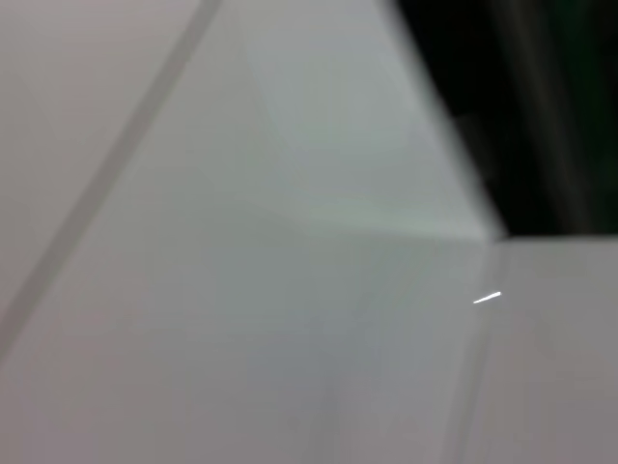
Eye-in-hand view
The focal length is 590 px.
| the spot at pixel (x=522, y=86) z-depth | 95.9 inches |
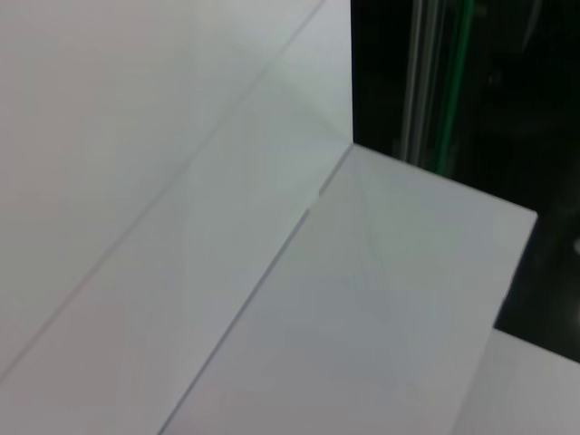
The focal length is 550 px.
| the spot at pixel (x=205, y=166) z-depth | 27.9 inches |
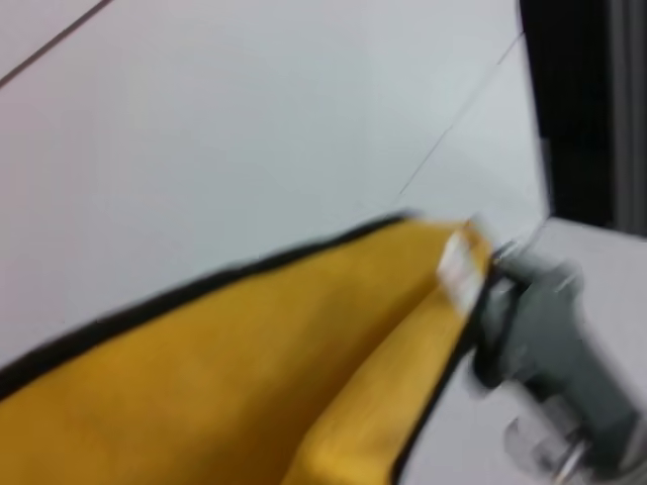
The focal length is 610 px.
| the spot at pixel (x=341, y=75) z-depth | 26.1 inches |
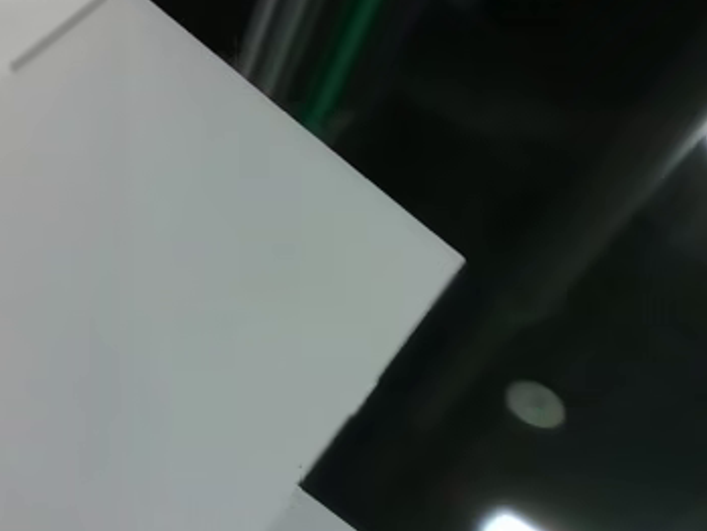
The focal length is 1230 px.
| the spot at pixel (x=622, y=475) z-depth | 156.8 inches |
